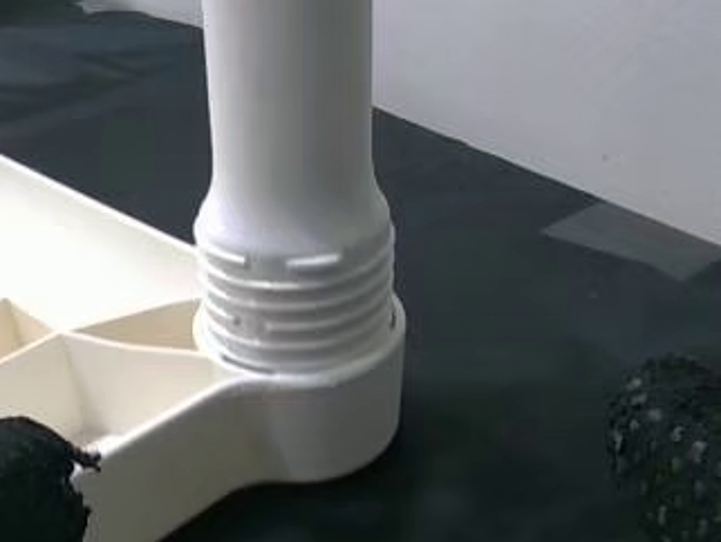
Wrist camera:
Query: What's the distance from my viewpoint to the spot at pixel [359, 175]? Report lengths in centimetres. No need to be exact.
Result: 21 cm from the camera.
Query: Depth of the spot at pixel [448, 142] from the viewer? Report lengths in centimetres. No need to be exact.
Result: The camera is 42 cm from the spot at pixel [448, 142].
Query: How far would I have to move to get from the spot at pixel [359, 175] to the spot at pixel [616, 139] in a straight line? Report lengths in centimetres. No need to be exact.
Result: Just about 22 cm.
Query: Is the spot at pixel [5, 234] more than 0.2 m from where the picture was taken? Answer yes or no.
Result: Yes.
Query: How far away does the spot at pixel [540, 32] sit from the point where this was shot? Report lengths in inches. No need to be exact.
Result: About 16 in.
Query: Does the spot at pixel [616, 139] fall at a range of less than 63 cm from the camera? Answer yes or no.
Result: Yes.
